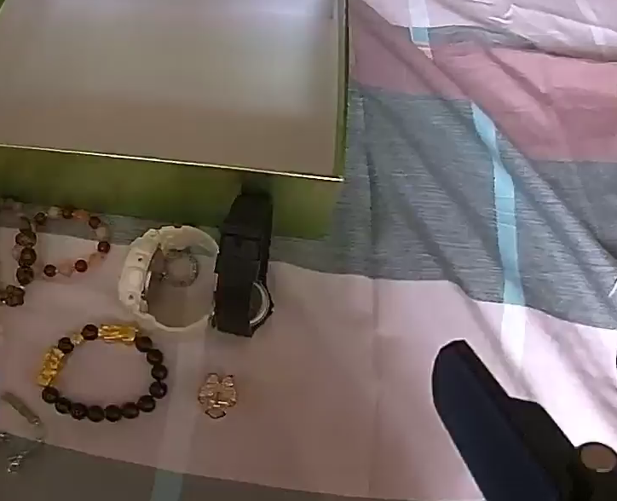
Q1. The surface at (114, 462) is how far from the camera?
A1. approximately 0.257 metres

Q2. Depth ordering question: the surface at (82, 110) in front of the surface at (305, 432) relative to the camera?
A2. no

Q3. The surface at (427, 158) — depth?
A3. approximately 0.355 metres

